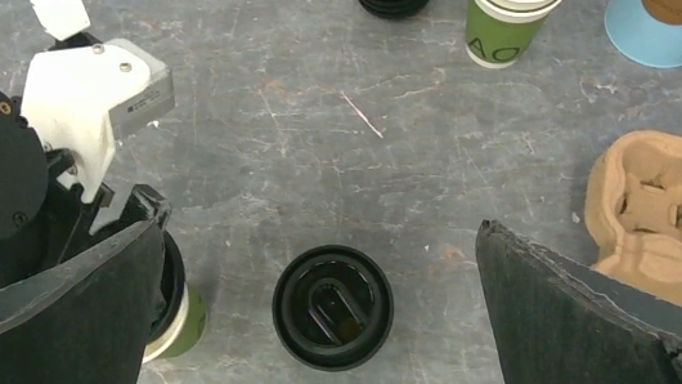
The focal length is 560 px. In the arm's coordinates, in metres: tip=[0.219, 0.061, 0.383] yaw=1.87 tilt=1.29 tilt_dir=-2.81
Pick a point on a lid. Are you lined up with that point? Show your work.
Lid: pixel (332, 293)
Going straight down, the gripper lands at: (352, 338)
Offset right in the picture ≈ -0.013 m
Offset up in the picture ≈ 0.031 m
Picture right, in the arm's axes = (cos(yaw), sin(yaw)) = (cos(1.87), sin(1.87)) = (-0.295, 0.956)
Picture up, in the arm's axes = (-sin(yaw), cos(yaw)) = (-0.956, -0.295)
Move = offset right * picture right + offset up * picture up = -0.013 * (-0.295, 0.956) + 0.031 * (-0.956, -0.295) = (-0.026, -0.022) m
New position = tip + move = (0.219, 0.061) + (-0.026, -0.022) = (0.193, 0.039) m
Length of the move = sqrt((-0.026)^2 + (-0.022)^2) = 0.034 m
Lined up (within 0.02 m)? 0.034 >= 0.02, so no
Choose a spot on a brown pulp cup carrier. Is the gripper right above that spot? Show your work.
Brown pulp cup carrier: pixel (665, 183)
Going straight down, the gripper lands at: (352, 338)
Offset right in the picture ≈ 0.273 m
Offset up in the picture ≈ 0.136 m
Picture right, in the arm's axes = (cos(yaw), sin(yaw)) = (cos(1.87), sin(1.87)) = (-0.295, 0.956)
Picture up, in the arm's axes = (-sin(yaw), cos(yaw)) = (-0.956, -0.295)
Move = offset right * picture right + offset up * picture up = 0.273 * (-0.295, 0.956) + 0.136 * (-0.956, -0.295) = (-0.211, 0.221) m
New position = tip + move = (0.219, 0.061) + (-0.211, 0.221) = (0.008, 0.282) m
Length of the move = sqrt((-0.211)^2 + 0.221^2) = 0.306 m
Lined up (within 0.02 m)? 0.306 >= 0.02, so no
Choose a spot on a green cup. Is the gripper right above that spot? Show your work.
Green cup: pixel (502, 28)
Going straight down, the gripper lands at: (352, 338)
Offset right in the picture ≈ 0.143 m
Offset up in the picture ≈ 0.281 m
Picture right, in the arm's axes = (cos(yaw), sin(yaw)) = (cos(1.87), sin(1.87)) = (-0.295, 0.956)
Picture up, in the arm's axes = (-sin(yaw), cos(yaw)) = (-0.956, -0.295)
Move = offset right * picture right + offset up * picture up = 0.143 * (-0.295, 0.956) + 0.281 * (-0.956, -0.295) = (-0.311, 0.054) m
New position = tip + move = (0.219, 0.061) + (-0.311, 0.054) = (-0.092, 0.115) m
Length of the move = sqrt((-0.311)^2 + 0.054^2) = 0.316 m
Lined up (within 0.02 m)? 0.316 >= 0.02, so no
